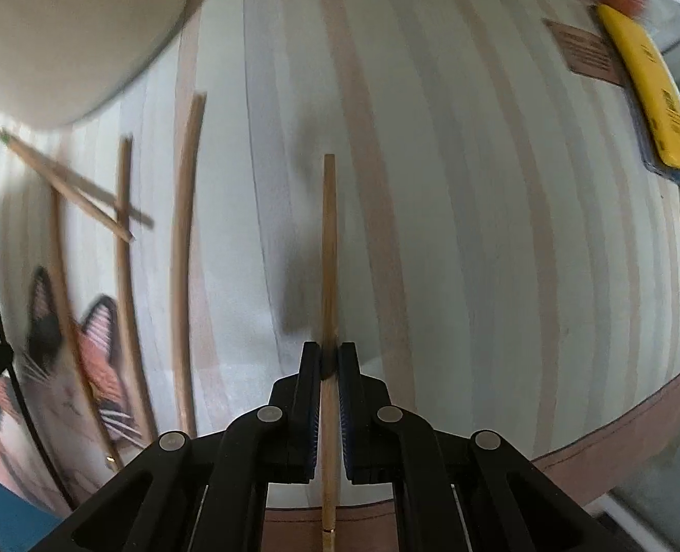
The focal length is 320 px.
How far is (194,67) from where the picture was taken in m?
0.117

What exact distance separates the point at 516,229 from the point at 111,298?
185mm

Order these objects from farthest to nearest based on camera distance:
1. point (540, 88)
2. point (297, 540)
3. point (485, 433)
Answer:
1. point (297, 540)
2. point (540, 88)
3. point (485, 433)

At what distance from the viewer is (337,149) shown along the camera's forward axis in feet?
0.388

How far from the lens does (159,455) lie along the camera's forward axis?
0.188 ft

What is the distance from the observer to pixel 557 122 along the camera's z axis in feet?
0.372

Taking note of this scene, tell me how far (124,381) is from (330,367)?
4.12 inches

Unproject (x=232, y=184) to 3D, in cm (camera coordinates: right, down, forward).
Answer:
(-4.4, -3.7, 12.0)

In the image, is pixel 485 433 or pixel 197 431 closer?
pixel 485 433

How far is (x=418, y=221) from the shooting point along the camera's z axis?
119 millimetres

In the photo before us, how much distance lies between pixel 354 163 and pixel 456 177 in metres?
0.041

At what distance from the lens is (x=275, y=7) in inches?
4.49

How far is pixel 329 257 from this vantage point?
119mm

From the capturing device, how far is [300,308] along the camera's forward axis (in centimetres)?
12.2

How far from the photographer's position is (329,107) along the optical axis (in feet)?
0.384

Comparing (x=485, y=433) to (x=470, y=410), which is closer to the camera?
(x=485, y=433)

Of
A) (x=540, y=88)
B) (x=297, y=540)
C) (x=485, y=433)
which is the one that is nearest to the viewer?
(x=485, y=433)

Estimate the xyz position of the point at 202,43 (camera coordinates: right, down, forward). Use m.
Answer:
(-0.068, -0.116, 0.116)

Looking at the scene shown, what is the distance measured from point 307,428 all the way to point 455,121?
0.410 feet

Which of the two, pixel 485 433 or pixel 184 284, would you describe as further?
pixel 184 284

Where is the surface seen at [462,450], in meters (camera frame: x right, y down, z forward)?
(0.031, 0.044, 0.068)

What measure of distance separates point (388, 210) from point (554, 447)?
154 millimetres
